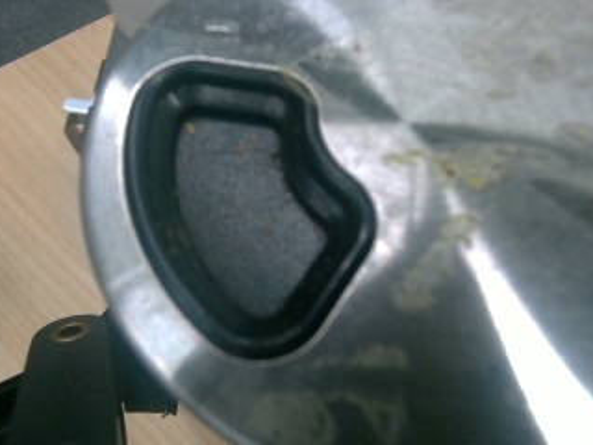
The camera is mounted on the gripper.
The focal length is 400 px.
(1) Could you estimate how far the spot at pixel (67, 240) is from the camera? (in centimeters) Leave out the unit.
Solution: 32.2
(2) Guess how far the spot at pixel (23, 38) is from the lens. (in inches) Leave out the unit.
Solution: 43.9
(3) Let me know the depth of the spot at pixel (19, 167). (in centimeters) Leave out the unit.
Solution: 34.5
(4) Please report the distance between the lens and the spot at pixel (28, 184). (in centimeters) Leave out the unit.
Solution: 33.9
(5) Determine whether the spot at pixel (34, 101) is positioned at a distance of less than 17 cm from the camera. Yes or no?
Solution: no
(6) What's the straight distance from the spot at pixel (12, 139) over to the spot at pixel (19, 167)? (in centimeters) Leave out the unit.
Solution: 3.2
